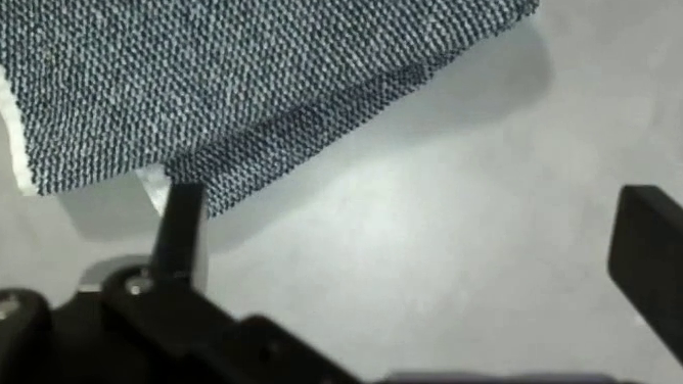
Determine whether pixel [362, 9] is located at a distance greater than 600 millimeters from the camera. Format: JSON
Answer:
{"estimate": false}
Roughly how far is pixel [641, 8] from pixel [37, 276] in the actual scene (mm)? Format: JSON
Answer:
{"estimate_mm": 307}
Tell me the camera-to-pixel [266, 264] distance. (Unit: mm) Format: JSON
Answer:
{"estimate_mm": 365}
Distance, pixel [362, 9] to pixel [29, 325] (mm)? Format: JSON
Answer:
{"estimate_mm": 222}
